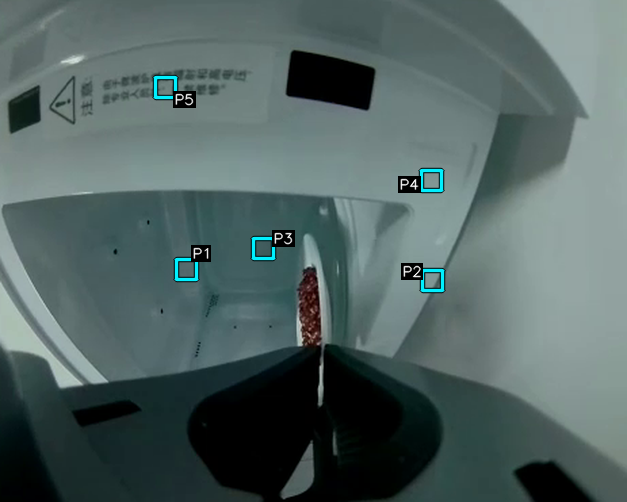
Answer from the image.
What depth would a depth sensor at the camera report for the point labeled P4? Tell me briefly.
Approximately 0.062 meters.
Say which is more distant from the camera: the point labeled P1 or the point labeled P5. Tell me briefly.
the point labeled P1
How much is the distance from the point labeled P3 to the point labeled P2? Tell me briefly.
Estimated: 0.302 meters.
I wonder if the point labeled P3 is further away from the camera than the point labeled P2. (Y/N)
Y.
